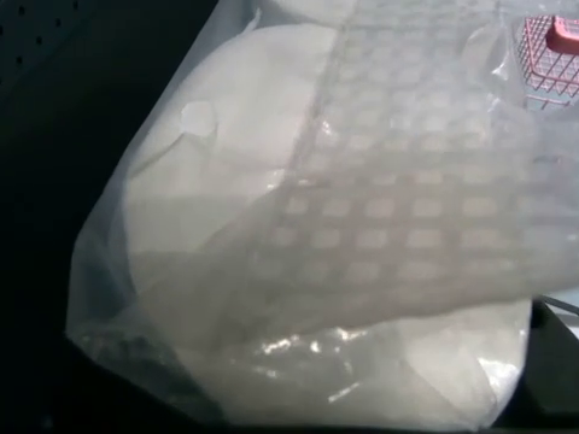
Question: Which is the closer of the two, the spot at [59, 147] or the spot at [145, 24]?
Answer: the spot at [59, 147]

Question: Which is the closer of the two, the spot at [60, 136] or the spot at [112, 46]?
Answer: the spot at [60, 136]

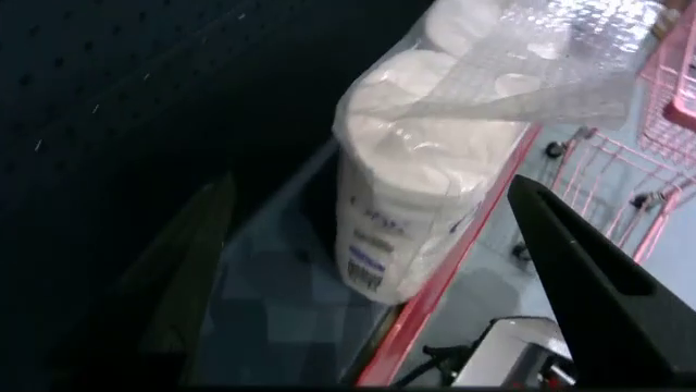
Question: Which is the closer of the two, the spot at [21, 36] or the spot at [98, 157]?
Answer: the spot at [21, 36]

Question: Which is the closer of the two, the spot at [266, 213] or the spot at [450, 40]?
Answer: the spot at [450, 40]

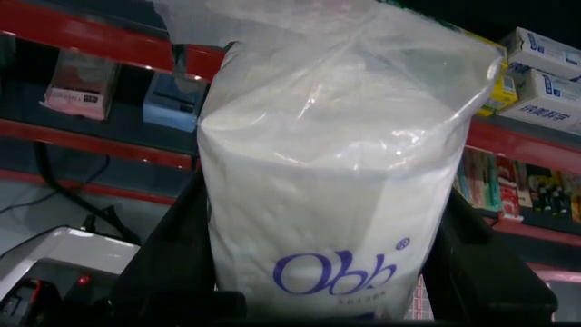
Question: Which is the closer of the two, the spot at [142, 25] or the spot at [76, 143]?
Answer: the spot at [142, 25]

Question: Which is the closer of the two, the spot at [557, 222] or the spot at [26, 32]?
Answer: the spot at [26, 32]

